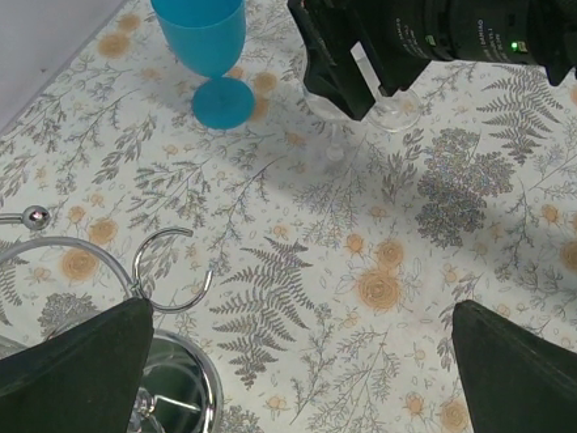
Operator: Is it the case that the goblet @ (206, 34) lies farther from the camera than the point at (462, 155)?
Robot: Nope.
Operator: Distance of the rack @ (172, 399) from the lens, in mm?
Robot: 465 millimetres.
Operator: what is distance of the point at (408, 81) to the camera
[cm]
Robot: 36.2 centimetres.
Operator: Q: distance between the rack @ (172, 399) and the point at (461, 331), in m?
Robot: 0.387 metres.
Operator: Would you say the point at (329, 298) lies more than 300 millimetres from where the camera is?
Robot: Yep.
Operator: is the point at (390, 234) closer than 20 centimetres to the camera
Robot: Nope.
